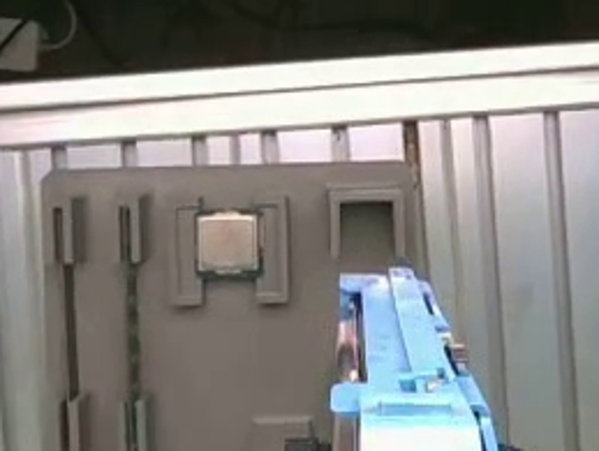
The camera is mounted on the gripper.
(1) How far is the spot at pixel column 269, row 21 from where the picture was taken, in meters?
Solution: approx. 1.323 meters
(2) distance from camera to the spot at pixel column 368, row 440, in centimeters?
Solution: approx. 13.5 centimeters
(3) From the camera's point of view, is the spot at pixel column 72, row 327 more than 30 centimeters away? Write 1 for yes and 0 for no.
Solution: 1
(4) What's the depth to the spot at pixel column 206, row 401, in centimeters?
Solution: approx. 52.5 centimeters
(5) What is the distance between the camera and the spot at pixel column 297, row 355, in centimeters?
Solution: approx. 51.9 centimeters
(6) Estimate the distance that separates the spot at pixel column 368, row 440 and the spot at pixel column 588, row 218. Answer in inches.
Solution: approx. 16.1 inches
